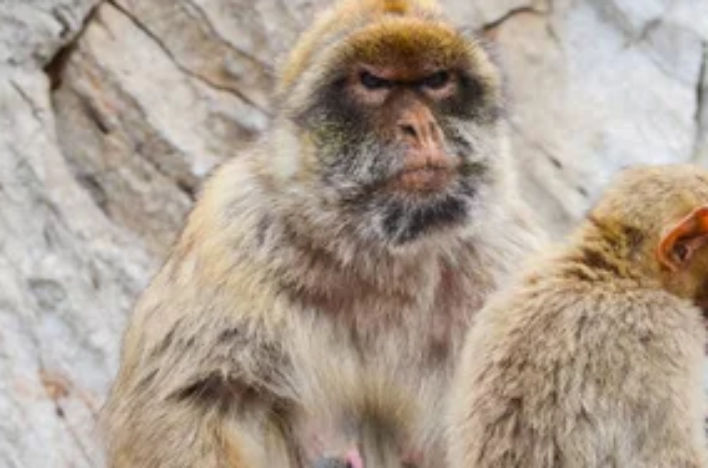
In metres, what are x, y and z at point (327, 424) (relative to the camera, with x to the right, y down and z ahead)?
(-0.06, 0.42, 4.20)

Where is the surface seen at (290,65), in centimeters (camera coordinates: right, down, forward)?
(-15, -39, 442)

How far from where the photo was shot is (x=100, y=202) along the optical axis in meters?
6.33

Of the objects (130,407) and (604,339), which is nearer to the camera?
(604,339)

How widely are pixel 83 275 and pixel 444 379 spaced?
219cm

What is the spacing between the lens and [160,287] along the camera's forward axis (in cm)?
433

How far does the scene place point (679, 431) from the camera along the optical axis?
3.51 m

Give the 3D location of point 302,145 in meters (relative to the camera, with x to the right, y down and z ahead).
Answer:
(-0.11, -0.20, 4.21)

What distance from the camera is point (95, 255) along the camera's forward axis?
6.16m

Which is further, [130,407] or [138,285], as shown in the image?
[138,285]

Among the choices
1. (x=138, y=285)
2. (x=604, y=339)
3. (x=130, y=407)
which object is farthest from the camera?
(x=138, y=285)

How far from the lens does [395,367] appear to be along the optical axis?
4205 mm

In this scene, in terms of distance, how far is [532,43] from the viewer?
21.8ft

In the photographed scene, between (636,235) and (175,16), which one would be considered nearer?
(636,235)

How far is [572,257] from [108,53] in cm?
293

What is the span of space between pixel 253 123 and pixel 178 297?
224cm

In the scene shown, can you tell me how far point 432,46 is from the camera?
4.09 m

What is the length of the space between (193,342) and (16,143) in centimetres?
218

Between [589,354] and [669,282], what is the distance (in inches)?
11.9

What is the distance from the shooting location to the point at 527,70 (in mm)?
6608

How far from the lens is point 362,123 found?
163 inches

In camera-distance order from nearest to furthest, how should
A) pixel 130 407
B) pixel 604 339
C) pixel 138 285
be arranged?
pixel 604 339 < pixel 130 407 < pixel 138 285

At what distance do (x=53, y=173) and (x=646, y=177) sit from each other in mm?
2788
